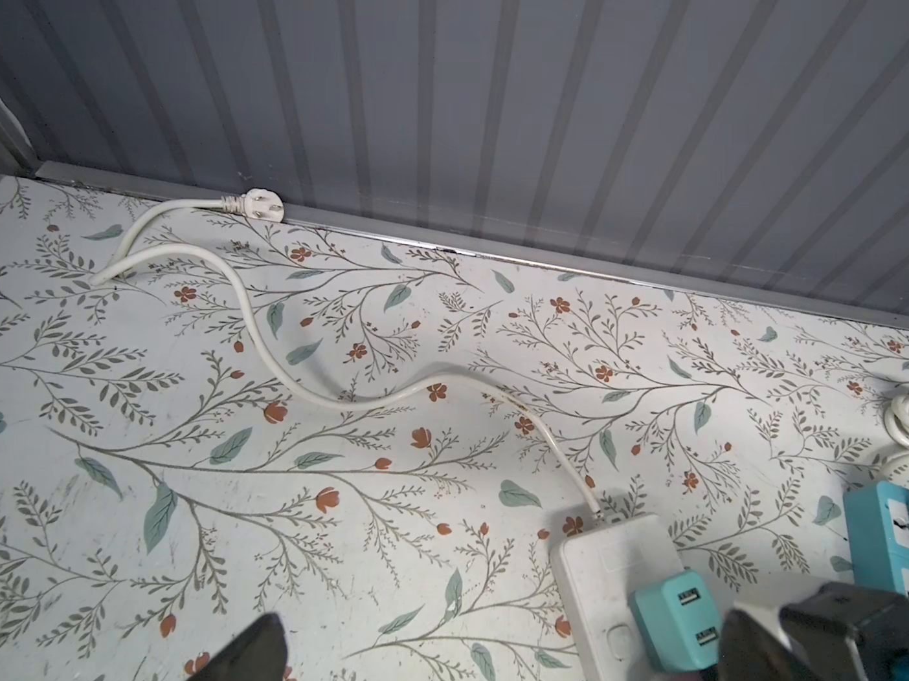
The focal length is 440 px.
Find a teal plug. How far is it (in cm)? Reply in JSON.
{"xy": [675, 610], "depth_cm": 22.4}
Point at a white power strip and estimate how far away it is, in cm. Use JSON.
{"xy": [623, 556], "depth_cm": 27.9}
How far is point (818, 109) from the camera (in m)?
0.35
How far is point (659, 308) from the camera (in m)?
0.43
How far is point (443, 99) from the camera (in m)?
0.36
